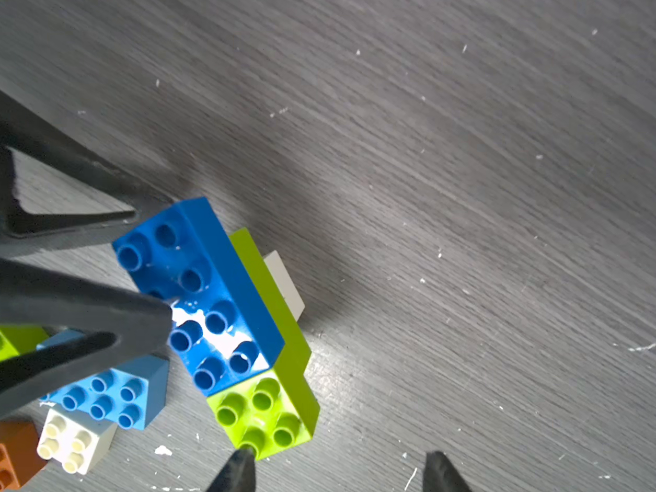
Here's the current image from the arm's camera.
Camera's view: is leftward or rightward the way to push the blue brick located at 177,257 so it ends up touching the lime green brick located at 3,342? Leftward
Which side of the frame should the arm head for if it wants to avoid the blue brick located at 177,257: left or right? Right
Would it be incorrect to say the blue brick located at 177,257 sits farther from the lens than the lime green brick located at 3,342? Yes
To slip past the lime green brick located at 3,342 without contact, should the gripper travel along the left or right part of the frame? Right
